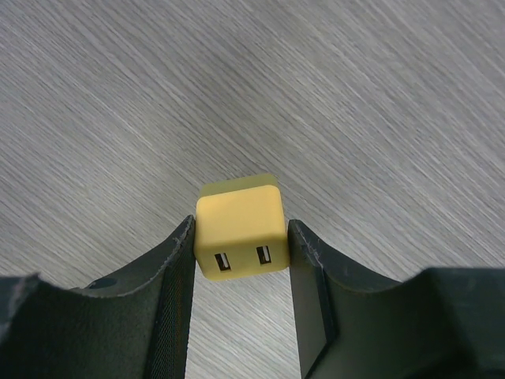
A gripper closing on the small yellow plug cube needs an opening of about four centimetres.
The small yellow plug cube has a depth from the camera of thirteen centimetres.
